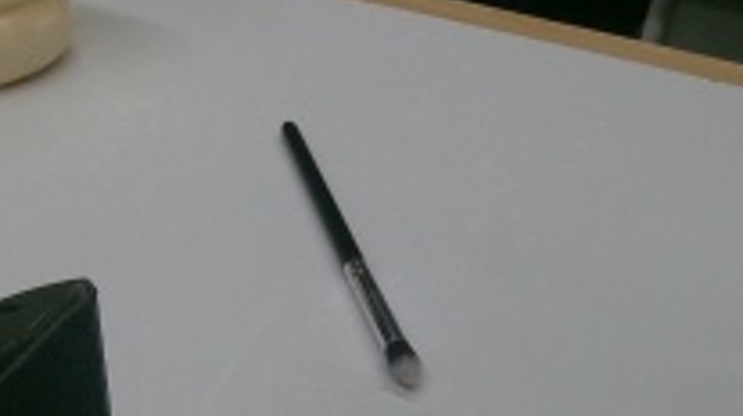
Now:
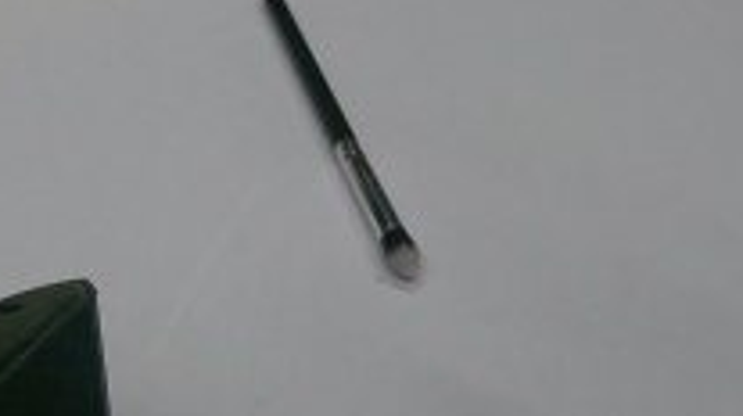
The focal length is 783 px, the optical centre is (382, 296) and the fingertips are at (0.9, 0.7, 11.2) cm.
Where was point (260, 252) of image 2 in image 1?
[272, 366]
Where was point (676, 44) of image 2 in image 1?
[675, 156]
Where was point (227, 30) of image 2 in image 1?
[248, 164]
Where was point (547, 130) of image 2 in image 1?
[546, 242]
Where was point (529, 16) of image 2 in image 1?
[533, 136]
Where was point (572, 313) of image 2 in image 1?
[569, 415]
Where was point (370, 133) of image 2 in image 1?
[375, 252]
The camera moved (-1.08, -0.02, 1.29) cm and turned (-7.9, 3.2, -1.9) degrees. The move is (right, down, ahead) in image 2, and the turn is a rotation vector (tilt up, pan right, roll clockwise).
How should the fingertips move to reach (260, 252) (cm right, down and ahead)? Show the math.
Match in image 1: (272, 366)
Lens distortion: small
Corrected for the turn = (272, 366) rotated by (7.9, -3.2, 1.9) degrees = (227, 254)
Disparity in x = 227 − 260 = -33 px
Pixels from centre = 227 − 382 = -155 px
Depth = (focal length × move right − pixels from centre × move ahead) ÷ disparity = (783 × (-1.08) − (-155) × 1.29) ÷ (-33) = (-845.64 − (-199.95)) ÷ (-33) = -645.69 ÷ (-33) = 19.6 cm
Right of the camera = (x − centre x) × depth ÷ focal length = (260 − 382) × 19.6 ÷ 783 = -3.1 cm
Down from the camera = (y − centre y) × depth ÷ focal length = (252 − 296) × 19.6 ÷ 783 = -1.1 cm
From the fingertips = (right, down, depth) − fingertips = (-3.1, -1.1, 19.6) − (0.9, 0.7, 11.2) = (-4.0, -1.8, 8.4) cm
Is that point where the fingertips would close? no
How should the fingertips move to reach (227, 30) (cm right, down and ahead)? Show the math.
Match in image 1: (248, 164)
Lens distortion: small
Corrected for the turn = (248, 164) rotated by (7.9, -3.2, 1.9) degrees = (204, 42)
Disparity in x = 204 − 227 = -23 px
Pixels from centre = 204 − 382 = -178 px
Depth = (focal length × move right − pixels from centre × move ahead) ÷ disparity = (783 × (-1.08) − (-178) × 1.29) ÷ (-23) = (-845.64 − (-229.62)) ÷ (-23) = -616.02 ÷ (-23) = 26.8 cm
Right of the camera = (x − centre x) × depth ÷ focal length = (227 − 382) × 26.8 ÷ 783 = -5.3 cm
Down from the camera = (y − centre y) × depth ÷ focal length = (30 − 296) × 26.8 ÷ 783 = -9.1 cm
From the fingertips = (right, down, depth) − fingertips = (-5.3, -9.1, 26.8) − (0.9, 0.7, 11.2) = (-6.2, -9.8, 15.6) cm
Is that point where the fingertips would close? no
